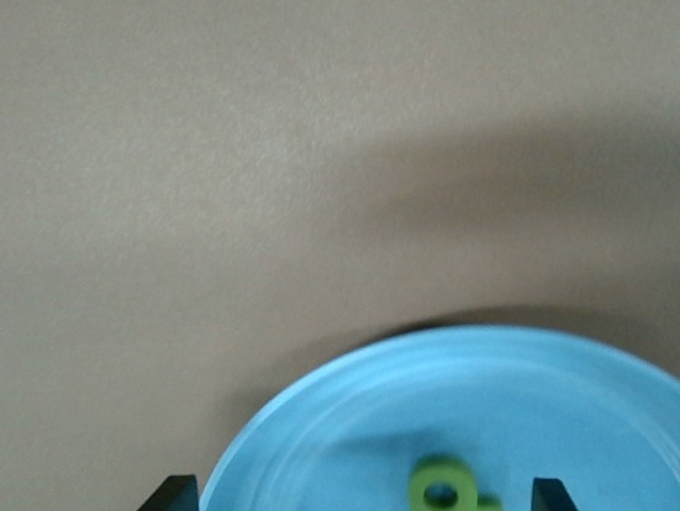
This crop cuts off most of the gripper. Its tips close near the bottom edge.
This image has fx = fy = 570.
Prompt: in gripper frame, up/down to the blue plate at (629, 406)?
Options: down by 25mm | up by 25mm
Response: up by 25mm

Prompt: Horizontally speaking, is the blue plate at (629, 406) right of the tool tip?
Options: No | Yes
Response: Yes

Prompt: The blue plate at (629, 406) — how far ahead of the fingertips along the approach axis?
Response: 20mm

